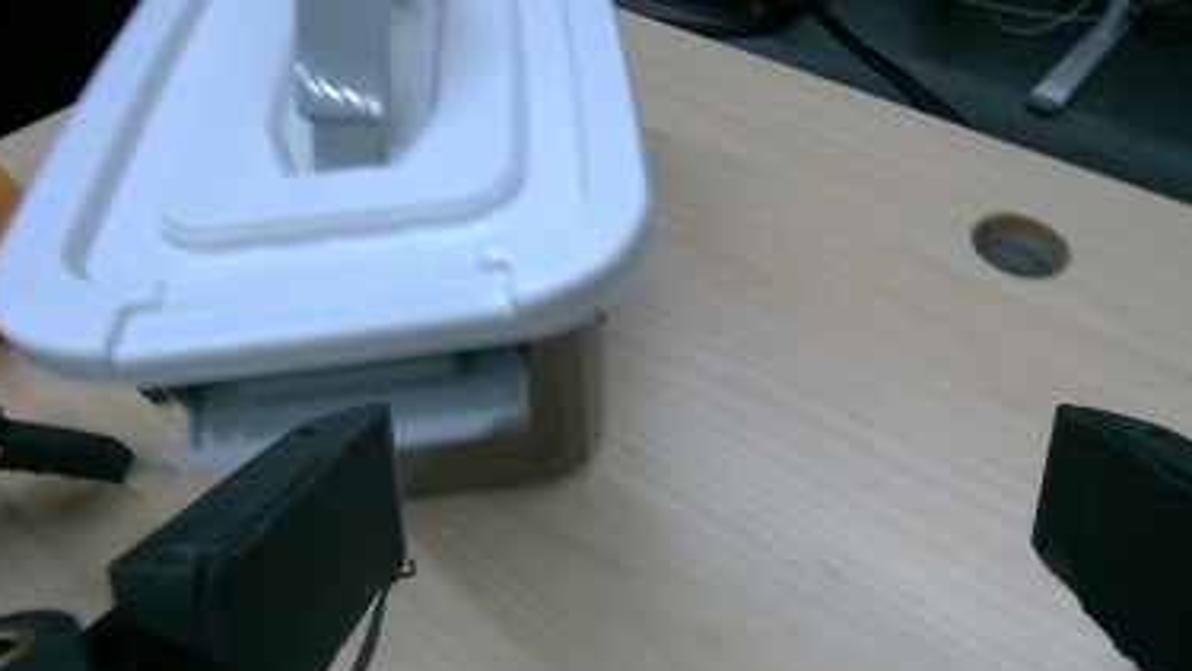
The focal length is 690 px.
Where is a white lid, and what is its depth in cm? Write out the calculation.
Position in the image: (205, 262)
Opposite edges: (30, 193), (646, 193)
Size in the image = 646 - 30 = 616 px
Physical size ≈ 17.4 cm
Depth = focal length × physical size / size in the image = 690 × 17.4 / 616 = 19.5 cm
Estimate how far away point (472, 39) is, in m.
0.240
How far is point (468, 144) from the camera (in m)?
0.204
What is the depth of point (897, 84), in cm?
155.8
